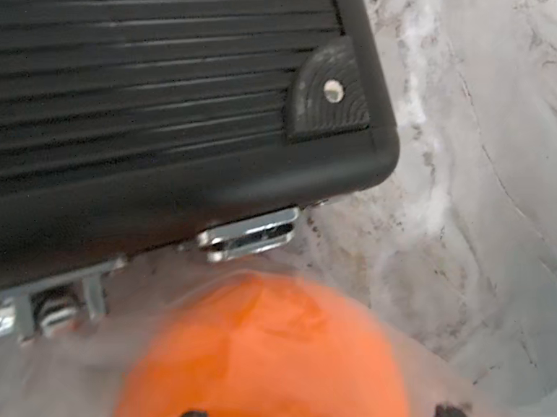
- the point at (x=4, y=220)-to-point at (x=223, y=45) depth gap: 2 centimetres
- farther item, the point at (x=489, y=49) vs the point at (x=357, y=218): The point at (x=489, y=49)
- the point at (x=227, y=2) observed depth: 12 centimetres
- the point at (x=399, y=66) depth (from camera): 22 centimetres
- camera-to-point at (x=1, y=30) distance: 10 centimetres
